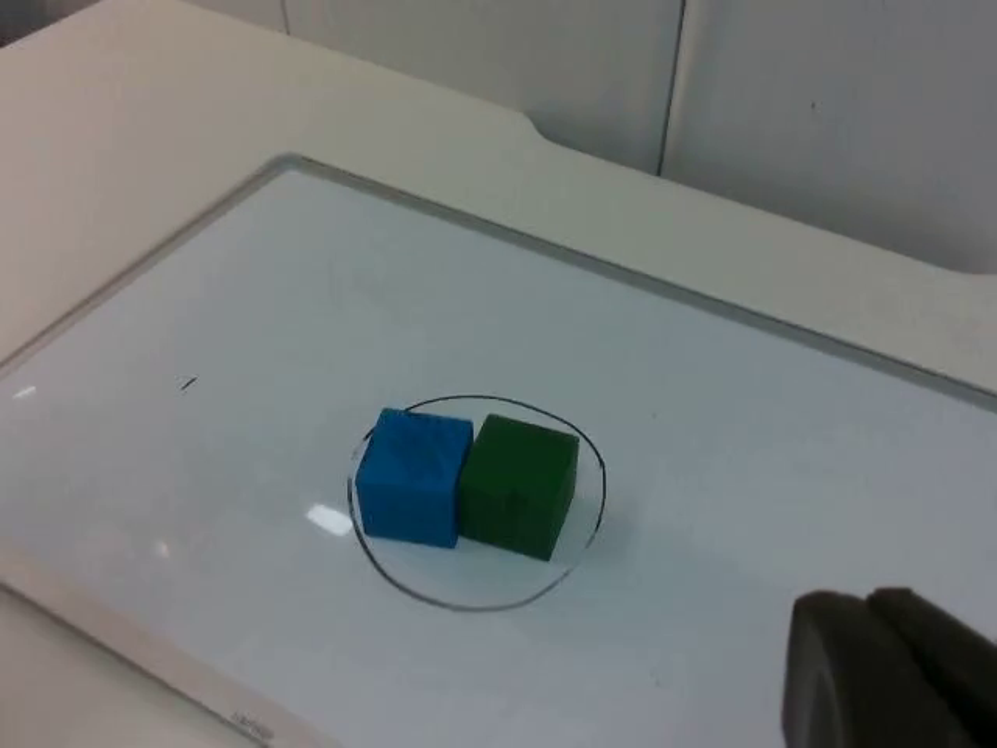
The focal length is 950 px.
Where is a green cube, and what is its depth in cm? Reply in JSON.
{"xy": [521, 468], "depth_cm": 45.7}
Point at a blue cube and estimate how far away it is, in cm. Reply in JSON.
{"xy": [416, 451], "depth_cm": 46.5}
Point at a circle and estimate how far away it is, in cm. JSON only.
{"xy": [475, 577], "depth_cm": 47.5}
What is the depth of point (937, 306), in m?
0.62
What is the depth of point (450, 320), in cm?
61.1
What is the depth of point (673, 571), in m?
0.48
